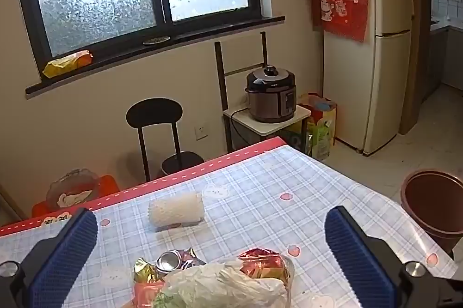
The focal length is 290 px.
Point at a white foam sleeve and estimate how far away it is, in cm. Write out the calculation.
Position in the image: (175, 210)
Edges: (148, 216), (203, 206)
Apparent span = √((203 - 148)² + (216 - 206)²) = 56 px
True span ≈ 12.4 cm
Distance from the camera = focal length · true span / apparent span = 290 · 12.4 / 56 = 64.2 cm
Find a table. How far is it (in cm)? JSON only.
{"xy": [304, 176], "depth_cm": 70.1}
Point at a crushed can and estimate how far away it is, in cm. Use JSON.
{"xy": [171, 259], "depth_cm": 49.2}
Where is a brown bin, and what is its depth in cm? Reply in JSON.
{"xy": [440, 207], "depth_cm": 64.2}
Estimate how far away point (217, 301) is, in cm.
30.8
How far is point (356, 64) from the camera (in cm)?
163.0
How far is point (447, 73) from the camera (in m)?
2.442
